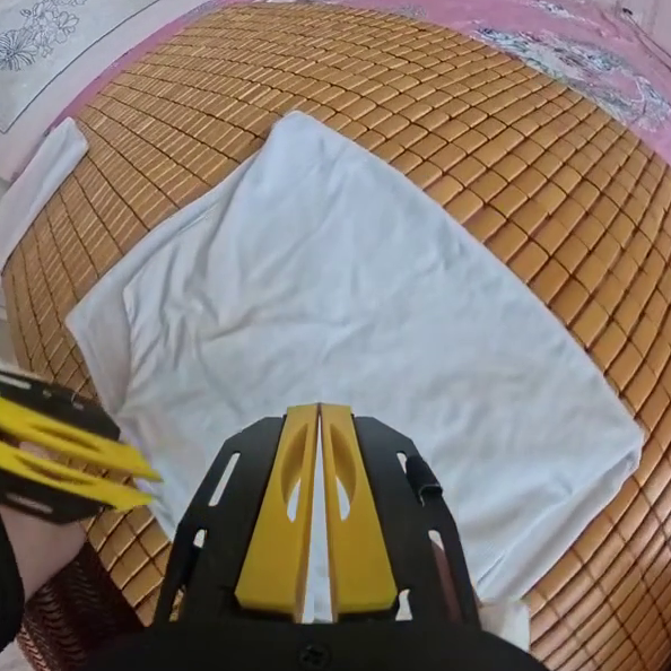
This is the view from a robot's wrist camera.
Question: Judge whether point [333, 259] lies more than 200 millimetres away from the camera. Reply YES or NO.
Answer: YES

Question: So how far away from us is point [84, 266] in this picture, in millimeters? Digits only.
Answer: 307

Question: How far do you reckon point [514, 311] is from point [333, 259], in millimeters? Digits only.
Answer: 141

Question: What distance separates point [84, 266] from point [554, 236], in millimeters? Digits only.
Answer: 481

